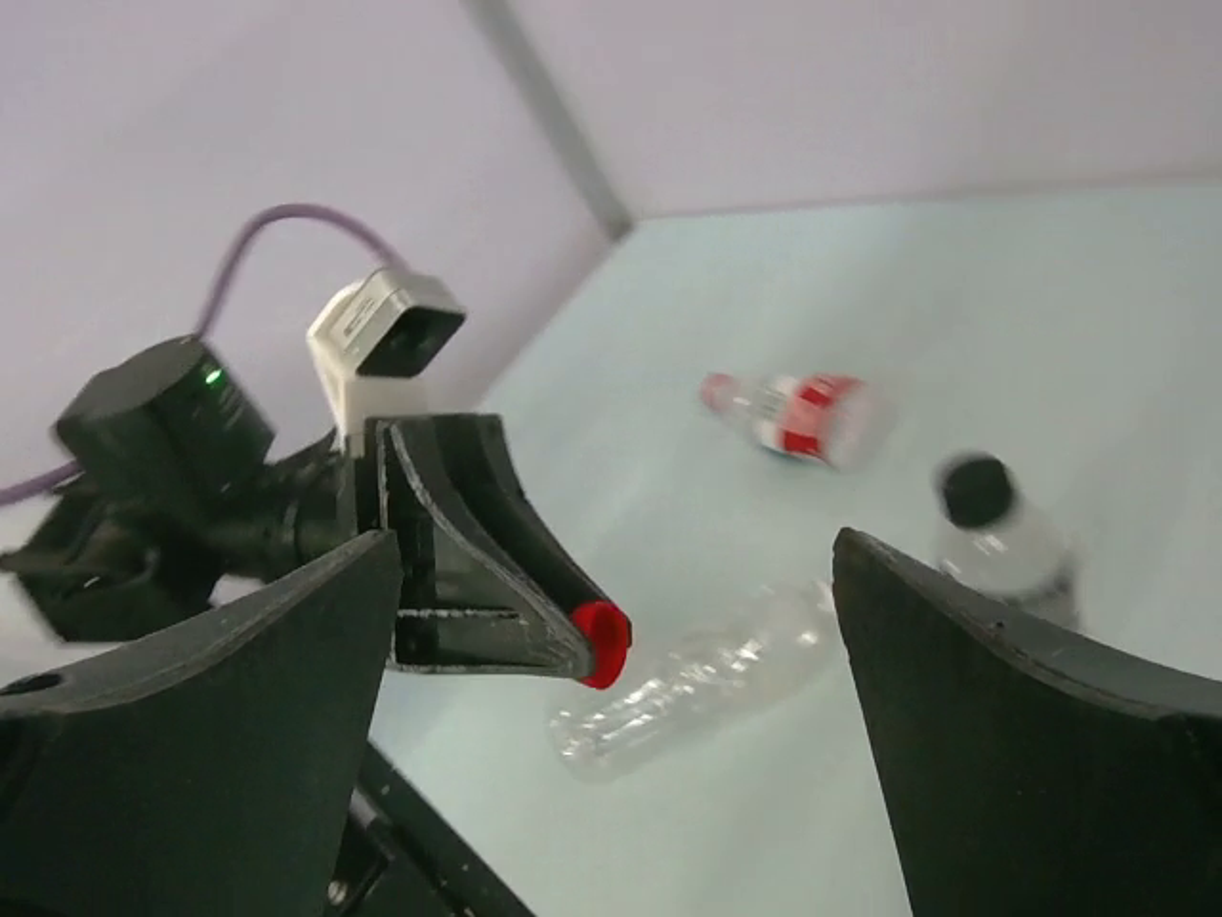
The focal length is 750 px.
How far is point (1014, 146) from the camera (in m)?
0.643
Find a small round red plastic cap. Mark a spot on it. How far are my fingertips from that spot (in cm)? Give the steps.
Where the fingertips would meet: at (613, 547), depth ~ 14.9 cm
Small round red plastic cap: at (604, 625), depth ~ 29.7 cm
Ahead = object depth - fingertip depth = 29.7 - 14.9 = 14.8 cm
Right of the fingertips ~ -0.5 cm
Down from the fingertips ~ 4.8 cm
Distance = sqrt(ahead**2 + right**2 + down**2) = sqrt(14.8**2 + (-0.5)**2 + 4.8**2) = 15.6 cm
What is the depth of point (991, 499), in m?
0.305
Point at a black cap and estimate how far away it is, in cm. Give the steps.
Position in the image: (978, 488)
Edges: (940, 491), (1014, 491)
Span in pixels = 1014 - 940 = 74 px
True span ~ 2.9 cm
Distance = focal length * true span / span in pixels = 750 * 2.9 / 74 = 29.4 cm
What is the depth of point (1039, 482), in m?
0.469
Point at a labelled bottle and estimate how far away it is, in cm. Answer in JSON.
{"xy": [728, 673], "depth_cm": 49.4}
